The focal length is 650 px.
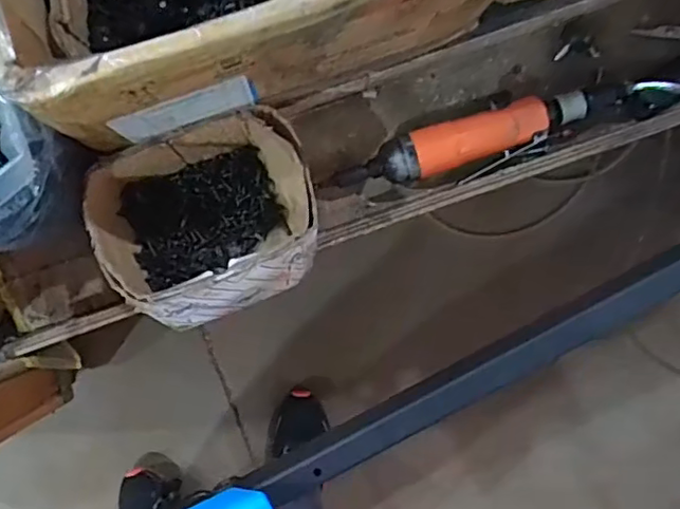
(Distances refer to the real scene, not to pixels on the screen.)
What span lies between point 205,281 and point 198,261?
0.273 ft

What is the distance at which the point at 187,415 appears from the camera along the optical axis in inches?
47.77

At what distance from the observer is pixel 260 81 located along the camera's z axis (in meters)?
0.46

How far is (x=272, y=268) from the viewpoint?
1.558ft

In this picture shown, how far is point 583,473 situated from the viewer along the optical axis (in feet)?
4.51

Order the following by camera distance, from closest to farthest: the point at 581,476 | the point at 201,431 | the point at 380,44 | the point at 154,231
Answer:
1. the point at 380,44
2. the point at 154,231
3. the point at 201,431
4. the point at 581,476

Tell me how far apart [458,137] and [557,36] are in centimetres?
14.6

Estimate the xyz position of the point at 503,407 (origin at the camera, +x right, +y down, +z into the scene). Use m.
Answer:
(0.308, 0.288, 1.243)

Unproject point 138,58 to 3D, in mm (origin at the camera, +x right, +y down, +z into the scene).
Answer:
(-114, -110, 356)

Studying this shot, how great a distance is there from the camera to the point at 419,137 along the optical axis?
562 millimetres

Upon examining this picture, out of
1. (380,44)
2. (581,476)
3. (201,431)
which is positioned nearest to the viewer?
(380,44)

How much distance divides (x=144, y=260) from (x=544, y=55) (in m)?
0.40

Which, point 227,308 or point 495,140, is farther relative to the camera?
point 495,140

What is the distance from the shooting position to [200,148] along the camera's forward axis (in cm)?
53.7

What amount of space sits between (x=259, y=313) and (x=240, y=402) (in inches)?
6.89

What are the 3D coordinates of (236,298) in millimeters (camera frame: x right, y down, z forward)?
(-80, 34, 494)

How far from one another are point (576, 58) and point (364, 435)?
441 millimetres

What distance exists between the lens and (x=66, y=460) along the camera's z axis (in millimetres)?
1161

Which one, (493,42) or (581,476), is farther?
(581,476)

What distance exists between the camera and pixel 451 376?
32.9 centimetres

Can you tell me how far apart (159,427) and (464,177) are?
0.87m

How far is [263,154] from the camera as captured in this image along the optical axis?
55.9 cm

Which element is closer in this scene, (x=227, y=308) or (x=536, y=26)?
(x=227, y=308)
